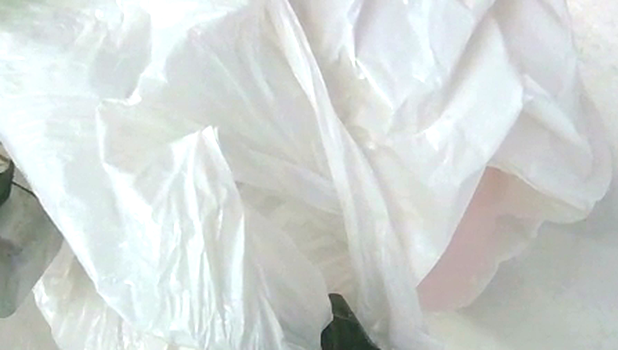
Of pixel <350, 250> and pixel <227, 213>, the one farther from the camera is pixel <350, 250>.
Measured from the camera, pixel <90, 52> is 12.0 centimetres away.
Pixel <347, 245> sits 13.4 centimetres from the camera.
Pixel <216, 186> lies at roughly 11.2 centimetres from the camera.
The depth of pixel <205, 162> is 11.4 centimetres.
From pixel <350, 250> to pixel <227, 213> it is 3.4 centimetres.
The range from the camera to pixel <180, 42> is 12.2 centimetres.
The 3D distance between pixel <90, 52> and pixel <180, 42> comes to 1.7 centimetres.
